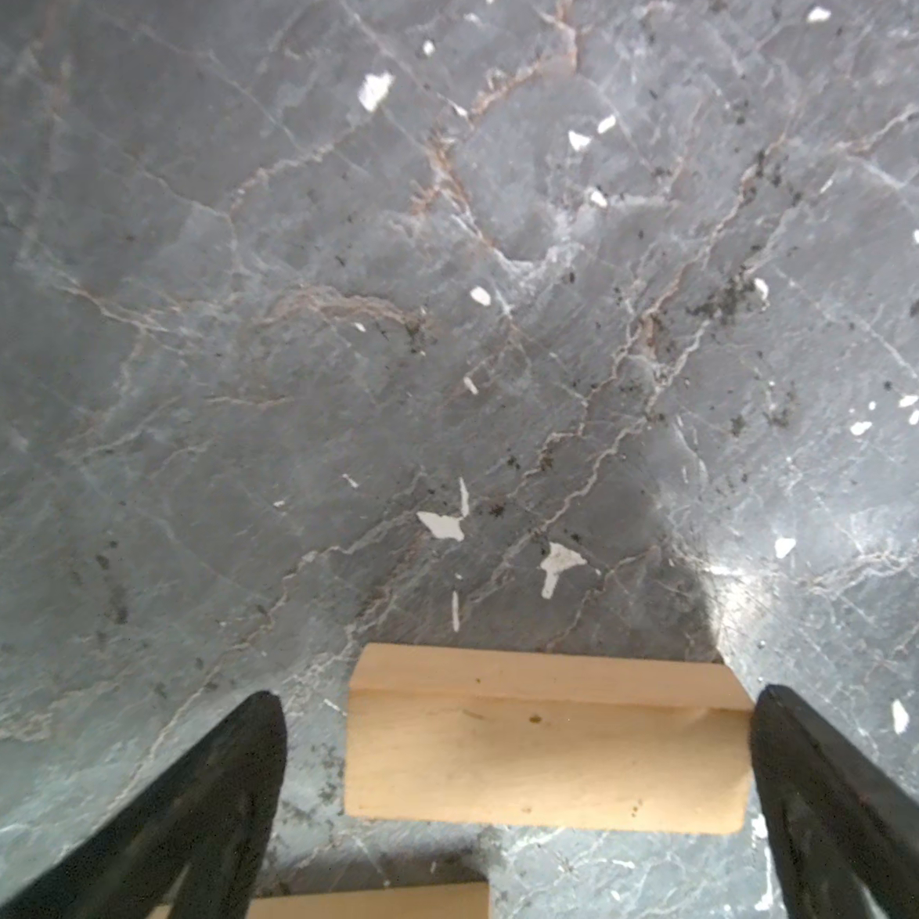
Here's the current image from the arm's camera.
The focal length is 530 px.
the tan block at (x=545, y=744) distance to camera - 9.4 centimetres
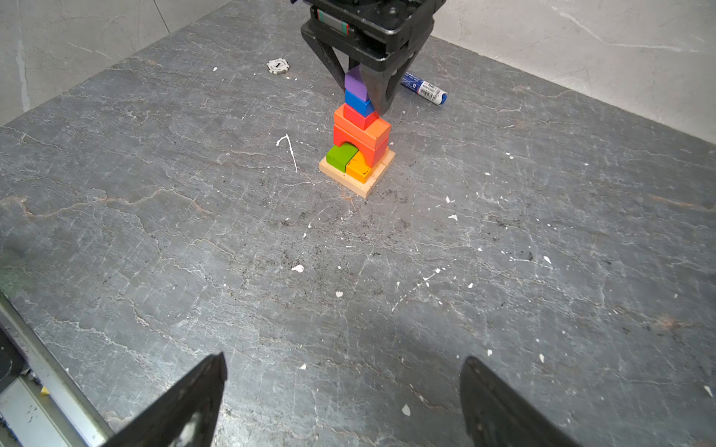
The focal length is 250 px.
the tan base planks at (x=355, y=184) distance to camera - 31.4 centimetres
